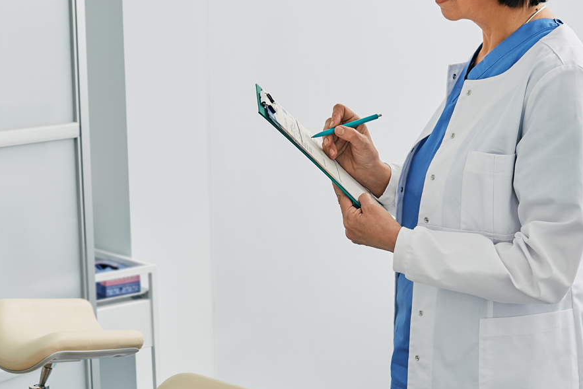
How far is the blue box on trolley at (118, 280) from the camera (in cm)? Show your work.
Edge pixels: (95, 285), (147, 285)
Physical size ≈ 14.4 cm
Apparent size = 147 − 95 = 52 px
Focal length ≈ 980 px
Depth = focal length × physical size ÷ apparent size = 980 × 14.4 ÷ 52 = 271.4 cm
